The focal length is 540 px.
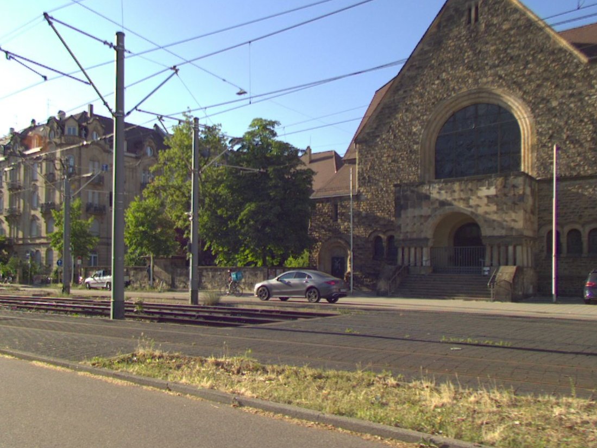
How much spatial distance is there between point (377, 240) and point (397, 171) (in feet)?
16.2

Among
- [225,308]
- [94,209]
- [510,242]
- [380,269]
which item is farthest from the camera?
[94,209]

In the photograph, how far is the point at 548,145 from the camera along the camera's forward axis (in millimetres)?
34344

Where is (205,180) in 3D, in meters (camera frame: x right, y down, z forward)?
(-7.99, -3.62, 45.78)

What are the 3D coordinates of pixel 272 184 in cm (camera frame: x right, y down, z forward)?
(-180, -261, 3726)

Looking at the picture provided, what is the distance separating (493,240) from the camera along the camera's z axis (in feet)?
105

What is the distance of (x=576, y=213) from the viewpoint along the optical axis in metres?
33.3

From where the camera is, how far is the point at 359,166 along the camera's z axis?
135ft

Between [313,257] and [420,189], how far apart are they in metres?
11.1

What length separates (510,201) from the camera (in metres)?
31.8

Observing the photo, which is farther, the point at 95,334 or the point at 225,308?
the point at 225,308

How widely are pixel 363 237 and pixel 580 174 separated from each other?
13.7 meters

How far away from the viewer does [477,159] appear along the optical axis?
37.2 metres

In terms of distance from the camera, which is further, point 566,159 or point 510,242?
point 566,159

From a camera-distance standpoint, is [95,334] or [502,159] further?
[502,159]

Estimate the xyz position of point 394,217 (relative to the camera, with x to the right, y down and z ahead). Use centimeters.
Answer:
(592, -38, 3531)

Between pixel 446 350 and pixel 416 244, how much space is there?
2601cm

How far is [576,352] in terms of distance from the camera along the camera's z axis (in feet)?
29.8

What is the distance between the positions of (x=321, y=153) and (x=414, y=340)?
2413 inches

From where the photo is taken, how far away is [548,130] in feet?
113

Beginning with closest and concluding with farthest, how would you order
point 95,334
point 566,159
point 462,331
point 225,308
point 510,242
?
point 95,334 → point 462,331 → point 225,308 → point 510,242 → point 566,159

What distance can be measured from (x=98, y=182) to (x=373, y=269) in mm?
39839

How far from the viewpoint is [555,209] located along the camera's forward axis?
28864 millimetres
